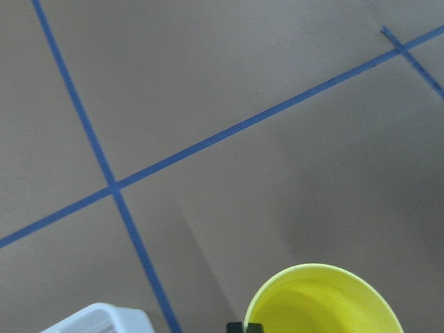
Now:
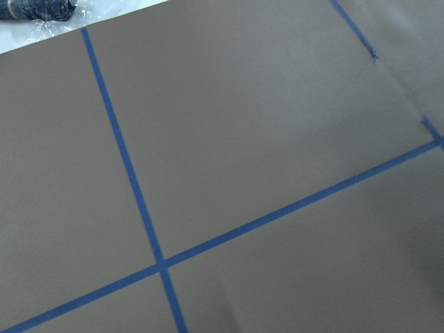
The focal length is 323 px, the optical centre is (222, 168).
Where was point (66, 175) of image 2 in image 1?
[53, 113]
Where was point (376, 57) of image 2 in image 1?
out of view
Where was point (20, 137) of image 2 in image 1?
[7, 84]
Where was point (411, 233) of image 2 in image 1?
[400, 128]
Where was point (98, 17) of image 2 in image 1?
out of view
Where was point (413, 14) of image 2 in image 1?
out of view
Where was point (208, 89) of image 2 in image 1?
[184, 15]
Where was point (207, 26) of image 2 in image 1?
out of view
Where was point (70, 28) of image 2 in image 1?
out of view
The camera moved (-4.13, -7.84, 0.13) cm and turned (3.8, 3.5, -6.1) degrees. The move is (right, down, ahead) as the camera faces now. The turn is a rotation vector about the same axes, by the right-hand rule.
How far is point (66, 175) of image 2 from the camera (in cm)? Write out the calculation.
Same point in image 1: (53, 113)
Lens distortion: small
Without the rotation = (53, 113) rotated by (-3.8, -3.5, 6.1) degrees = (35, 114)
Disparity in y = 114 - 175 = -61 px
Pixels from centre = 114 - 168 = -54 px
Depth = (focal length * move down - pixels from centre * move ahead) / disparity = (323 * (-7.84) - (-54) * 0.13) / (-61) = (-2532.32 - (-7.02)) / (-61) = -2525.3 / (-61) = 41.4 cm
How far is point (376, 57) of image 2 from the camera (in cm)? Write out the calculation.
Same point in image 1: out of view, so can't triangulate
Estimated depth: about 49.3 cm
